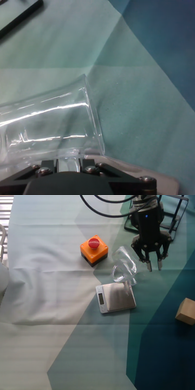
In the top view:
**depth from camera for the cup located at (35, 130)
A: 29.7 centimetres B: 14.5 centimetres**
A

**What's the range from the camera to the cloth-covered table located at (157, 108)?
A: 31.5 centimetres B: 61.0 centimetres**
A

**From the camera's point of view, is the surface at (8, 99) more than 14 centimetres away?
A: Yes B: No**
A

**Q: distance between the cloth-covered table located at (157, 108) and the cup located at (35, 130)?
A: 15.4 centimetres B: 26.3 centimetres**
A

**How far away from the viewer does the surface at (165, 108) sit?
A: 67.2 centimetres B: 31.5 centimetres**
B

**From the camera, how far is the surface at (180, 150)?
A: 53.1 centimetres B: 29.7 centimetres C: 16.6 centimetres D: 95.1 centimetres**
B

